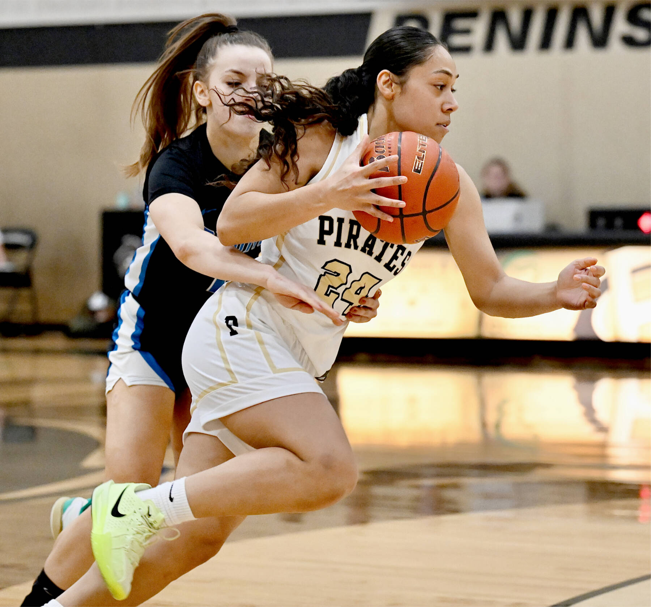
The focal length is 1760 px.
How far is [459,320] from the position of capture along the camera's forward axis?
57.7ft

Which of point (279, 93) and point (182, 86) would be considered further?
point (182, 86)

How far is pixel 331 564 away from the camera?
6367mm

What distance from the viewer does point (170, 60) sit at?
17.7 feet

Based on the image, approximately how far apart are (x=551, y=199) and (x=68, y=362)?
766 cm

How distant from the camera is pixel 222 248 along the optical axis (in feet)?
13.9

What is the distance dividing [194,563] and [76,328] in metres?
19.1

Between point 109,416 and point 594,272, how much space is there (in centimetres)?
145

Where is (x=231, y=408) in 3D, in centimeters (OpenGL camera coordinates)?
(-22, -24, -409)

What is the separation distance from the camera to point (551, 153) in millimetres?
23094

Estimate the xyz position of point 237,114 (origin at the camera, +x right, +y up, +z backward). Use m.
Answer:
(-0.25, 0.53, -4.92)

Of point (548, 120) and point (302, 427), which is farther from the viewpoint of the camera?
point (548, 120)

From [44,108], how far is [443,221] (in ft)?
74.2

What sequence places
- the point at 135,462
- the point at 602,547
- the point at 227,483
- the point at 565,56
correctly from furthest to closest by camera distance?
the point at 565,56 → the point at 602,547 → the point at 135,462 → the point at 227,483

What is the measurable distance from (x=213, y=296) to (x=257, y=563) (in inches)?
85.9

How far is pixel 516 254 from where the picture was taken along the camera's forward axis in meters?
17.6

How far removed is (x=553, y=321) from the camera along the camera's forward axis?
17078mm

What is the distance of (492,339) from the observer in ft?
58.6

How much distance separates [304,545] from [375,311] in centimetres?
260

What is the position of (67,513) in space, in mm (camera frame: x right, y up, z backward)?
(-809, -657, -5512)

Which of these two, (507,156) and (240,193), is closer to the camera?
(240,193)

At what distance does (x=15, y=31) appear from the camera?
25984mm

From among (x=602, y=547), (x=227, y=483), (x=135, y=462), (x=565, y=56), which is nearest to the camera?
(x=227, y=483)
